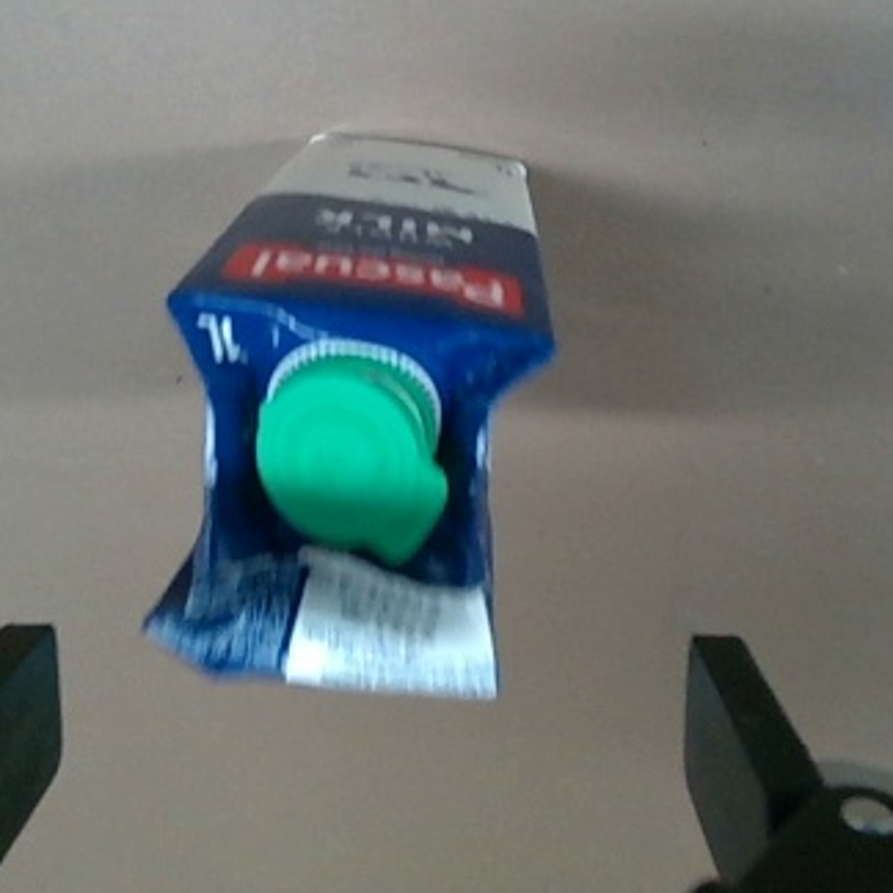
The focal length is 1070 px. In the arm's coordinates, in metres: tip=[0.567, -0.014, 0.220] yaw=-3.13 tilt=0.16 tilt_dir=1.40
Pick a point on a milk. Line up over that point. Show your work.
Milk: pixel (356, 447)
Going straight down, the gripper lands at: (382, 641)
Offset right in the image ≈ -0.004 m
Offset up in the image ≈ 0.033 m
Image right, in the arm's axes = (cos(yaw), sin(yaw)) = (cos(-3.13), sin(-3.13)) = (-1.000, -0.012)
Image up, in the arm's axes = (-sin(yaw), cos(yaw)) = (0.012, -1.000)
Move = offset right · image right + offset up · image up = -0.004 · (-1.000, -0.012) + 0.033 · (0.012, -1.000) = (0.004, -0.033) m
Goal = tip + move = (0.567, -0.014) + (0.004, -0.033) = (0.571, -0.047) m
Distance to move = √(0.004² + (-0.033)²) = 0.033 m
Lined up already (within 0.02 m)? 0.033 ≥ 0.02, so no
